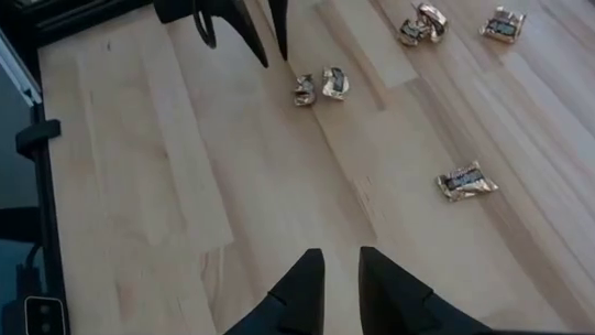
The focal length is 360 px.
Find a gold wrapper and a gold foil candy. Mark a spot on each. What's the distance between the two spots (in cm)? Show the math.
Gold wrapper: at (465, 183), depth ≈ 36.3 cm
Gold foil candy: at (502, 28), depth ≈ 42.3 cm
Difference in the image plane ≈ 20.2 cm
Depth difference = 42.3 - 36.3 = 6.0 cm
Distance = sqrt(difference in the image plane^2 + depth difference^2) = sqrt(20.2^2 + 6.0^2) = 21.1 cm
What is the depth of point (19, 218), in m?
0.764
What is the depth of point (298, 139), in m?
0.421
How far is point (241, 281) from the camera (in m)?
0.368
